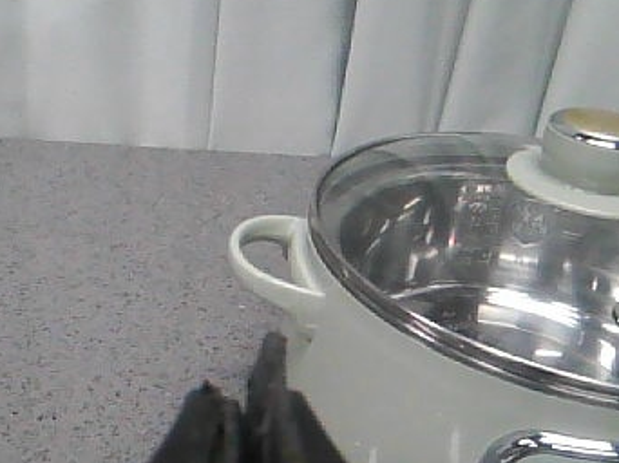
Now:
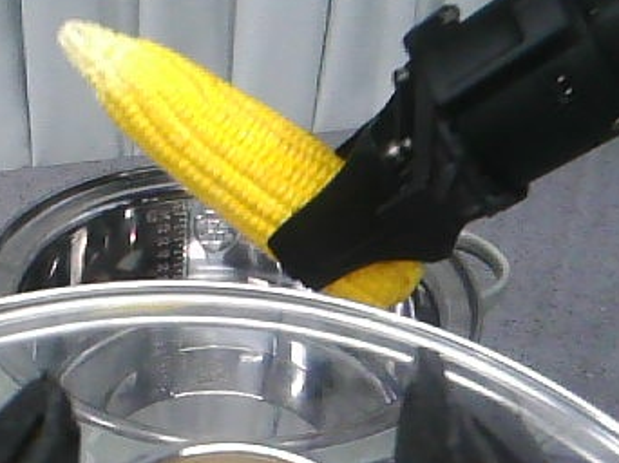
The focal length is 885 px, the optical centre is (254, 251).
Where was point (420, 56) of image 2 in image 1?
moved
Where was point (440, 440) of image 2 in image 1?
on the gripper
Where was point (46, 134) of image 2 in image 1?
[351, 126]
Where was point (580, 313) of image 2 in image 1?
out of view
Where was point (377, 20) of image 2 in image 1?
out of view
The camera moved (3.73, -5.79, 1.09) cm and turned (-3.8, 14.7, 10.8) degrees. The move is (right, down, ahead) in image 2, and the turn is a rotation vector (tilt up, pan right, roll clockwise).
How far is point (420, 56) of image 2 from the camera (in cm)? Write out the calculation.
Same point in image 1: it moved, so can't triangulate
Depth ~ 31.4 cm
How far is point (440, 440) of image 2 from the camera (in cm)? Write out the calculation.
Same point in image 1: it moves with the camera, so can't triangulate
Depth ~ 10.2 cm
